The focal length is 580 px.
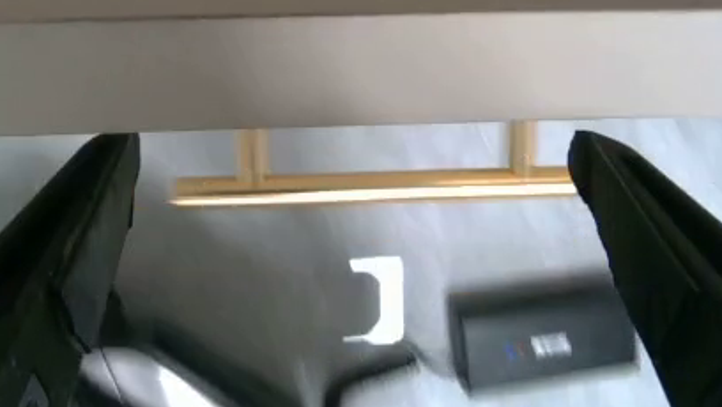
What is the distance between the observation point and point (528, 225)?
2.273 ft

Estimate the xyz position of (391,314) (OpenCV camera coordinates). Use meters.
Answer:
(0.034, 0.130, 0.698)

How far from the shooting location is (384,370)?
721 mm

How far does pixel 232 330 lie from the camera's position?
2.317 ft

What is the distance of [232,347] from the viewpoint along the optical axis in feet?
2.325

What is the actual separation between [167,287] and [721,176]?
68.3cm

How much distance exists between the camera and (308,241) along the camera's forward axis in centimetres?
66.2

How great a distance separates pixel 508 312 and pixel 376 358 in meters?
0.167

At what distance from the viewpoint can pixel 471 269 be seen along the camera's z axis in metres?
0.694

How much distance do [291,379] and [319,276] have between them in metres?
0.142

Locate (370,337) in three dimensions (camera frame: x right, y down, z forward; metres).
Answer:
(0.009, 0.158, 0.704)

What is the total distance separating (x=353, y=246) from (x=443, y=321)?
0.145 meters

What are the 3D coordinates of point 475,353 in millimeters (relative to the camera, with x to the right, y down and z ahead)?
(132, 176, 708)

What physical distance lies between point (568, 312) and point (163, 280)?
0.486 metres

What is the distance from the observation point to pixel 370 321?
69.8 cm

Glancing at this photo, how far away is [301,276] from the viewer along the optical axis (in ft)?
2.249

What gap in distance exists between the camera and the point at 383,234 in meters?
0.670

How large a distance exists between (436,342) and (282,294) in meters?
0.194
